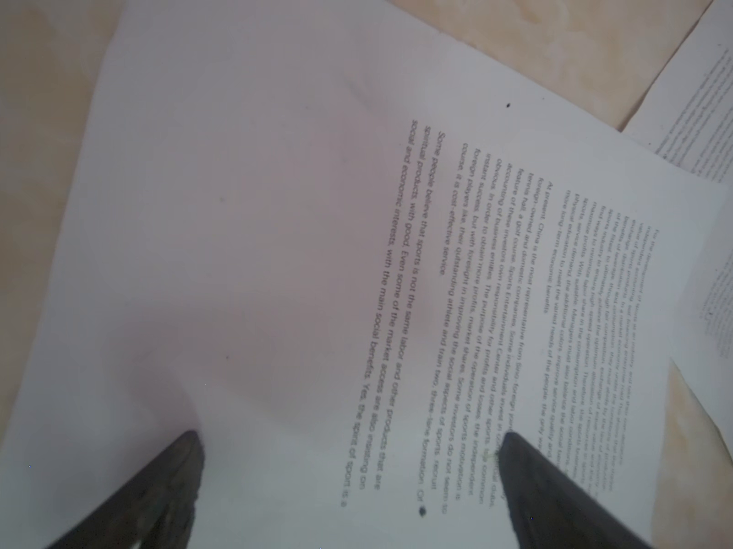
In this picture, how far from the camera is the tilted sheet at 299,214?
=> 110 mm
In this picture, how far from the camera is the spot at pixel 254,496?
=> 106 mm
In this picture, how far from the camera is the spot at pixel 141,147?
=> 91 mm
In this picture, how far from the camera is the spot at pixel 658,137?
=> 199 mm
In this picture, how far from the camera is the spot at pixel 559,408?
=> 167 mm
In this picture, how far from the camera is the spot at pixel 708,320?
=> 225 mm
